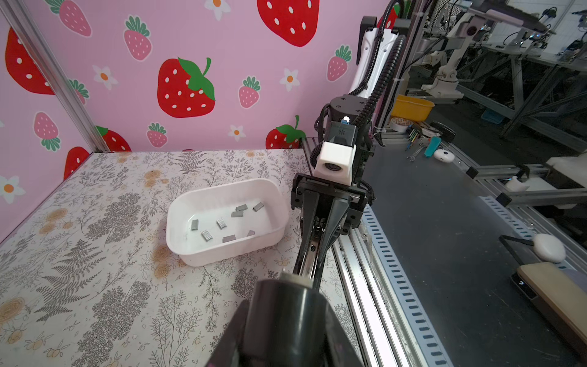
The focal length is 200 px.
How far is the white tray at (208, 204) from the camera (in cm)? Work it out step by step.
Physical size ~ 16.8 cm
Edge pixels: (217, 186), (235, 255)
Size in pixels = sqrt((235 - 217)**2 + (255 - 186)**2) = 71 px
Depth = focal length * physical size / size in pixels = 200 * 16.8 / 71 = 47.3 cm
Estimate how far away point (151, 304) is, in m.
0.366
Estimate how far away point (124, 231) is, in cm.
47.1
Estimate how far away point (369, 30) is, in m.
0.385
